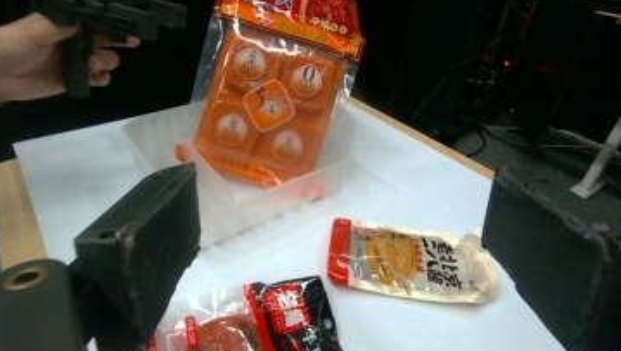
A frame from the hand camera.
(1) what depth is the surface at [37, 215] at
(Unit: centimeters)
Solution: 40.4 cm.
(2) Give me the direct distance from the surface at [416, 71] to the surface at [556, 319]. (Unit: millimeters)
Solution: 1703 mm.
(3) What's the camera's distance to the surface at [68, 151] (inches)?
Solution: 20.0 in.
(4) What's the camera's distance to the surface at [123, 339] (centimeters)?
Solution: 6.9 cm.
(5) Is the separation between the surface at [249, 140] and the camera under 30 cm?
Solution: Nope.
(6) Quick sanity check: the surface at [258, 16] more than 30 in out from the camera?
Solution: Nope.
